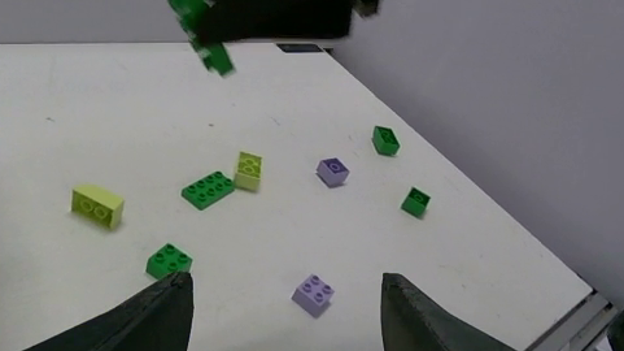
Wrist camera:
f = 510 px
Tip to tip, the yellow-green lego near column 97, row 204 measures about 2.1 inches.
The range from the camera to the yellow-green lego near column 97, row 204 is 20.3 inches.
In this image, the depth of the dark green lego near column 385, row 143 is roughly 32.2 inches.
